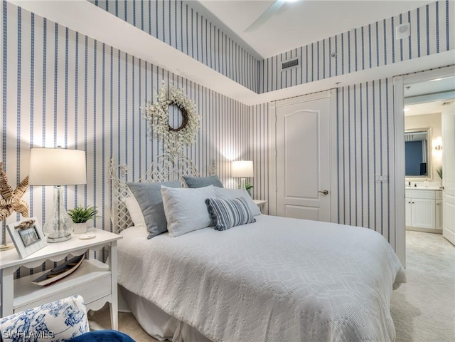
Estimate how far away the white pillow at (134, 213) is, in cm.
223.4
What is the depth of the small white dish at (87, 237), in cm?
177.1
